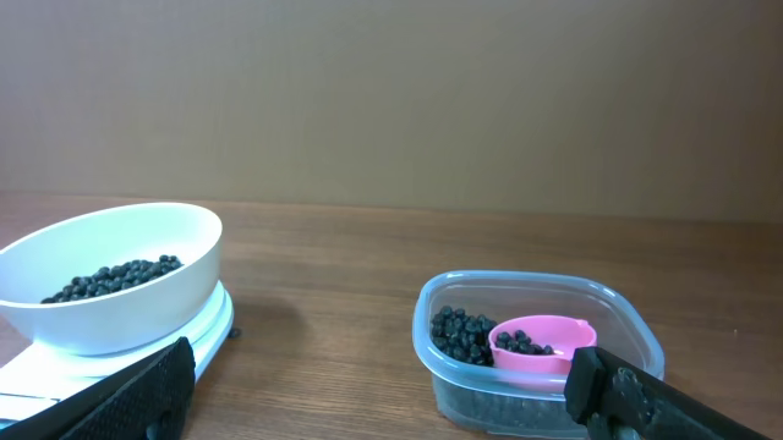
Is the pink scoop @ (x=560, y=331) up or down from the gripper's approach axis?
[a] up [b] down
[b] down
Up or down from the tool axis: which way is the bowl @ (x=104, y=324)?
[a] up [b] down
[b] down
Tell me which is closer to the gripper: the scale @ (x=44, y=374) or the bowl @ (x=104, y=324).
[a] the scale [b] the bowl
[b] the bowl
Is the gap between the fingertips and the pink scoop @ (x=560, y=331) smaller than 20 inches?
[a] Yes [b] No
[a] Yes
